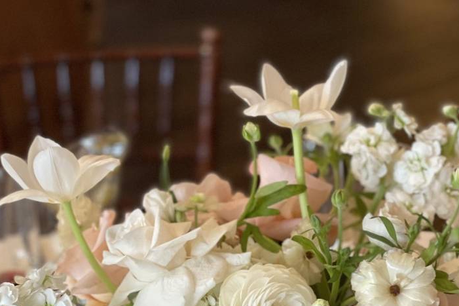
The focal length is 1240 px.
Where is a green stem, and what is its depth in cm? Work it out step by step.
Position in the image: (300, 170)
Opposite edges: (296, 128), (305, 217)
Apparent size = √((305 − 296)² + (217 − 128)²) = 89 px
Real size ≈ 6.6 cm
Distance from the camera = focal length × real size / apparent size = 1240 × 6.6 / 89 = 92.0 cm
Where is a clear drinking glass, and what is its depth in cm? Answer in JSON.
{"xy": [6, 225], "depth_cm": 136.7}
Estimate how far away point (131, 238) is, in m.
0.828
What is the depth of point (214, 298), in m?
0.845
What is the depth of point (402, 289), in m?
0.808
